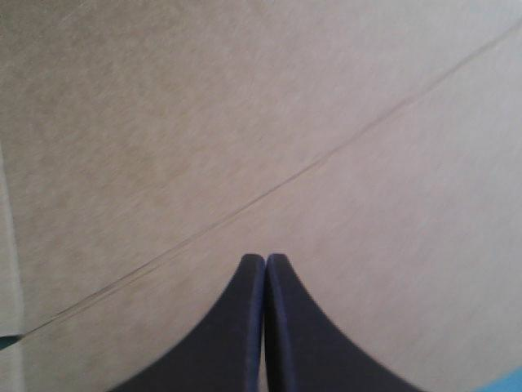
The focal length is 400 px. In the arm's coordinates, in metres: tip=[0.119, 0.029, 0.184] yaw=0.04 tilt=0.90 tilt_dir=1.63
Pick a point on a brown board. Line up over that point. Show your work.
Brown board: pixel (244, 122)
Going straight down, the gripper lands at: (263, 344)
Offset right in the image ≈ -0.016 m
Offset up in the image ≈ 0.152 m
Image right, in the arm's axes = (cos(yaw), sin(yaw)) = (cos(0.04), sin(0.04)) = (0.999, 0.040)
Image up, in the arm's axes = (-sin(yaw), cos(yaw)) = (-0.040, 0.999)
Move = offset right * image right + offset up * image up = -0.016 * (0.999, 0.040) + 0.152 * (-0.040, 0.999) = (-0.022, 0.151) m
Goal = tip + move = (0.119, 0.029) + (-0.022, 0.151) = (0.097, 0.180) m
Length of the move = sqrt((-0.022)^2 + 0.151^2) = 0.153 m
Lined up to begin with (within 0.02 m)? 0.153 >= 0.02, so no
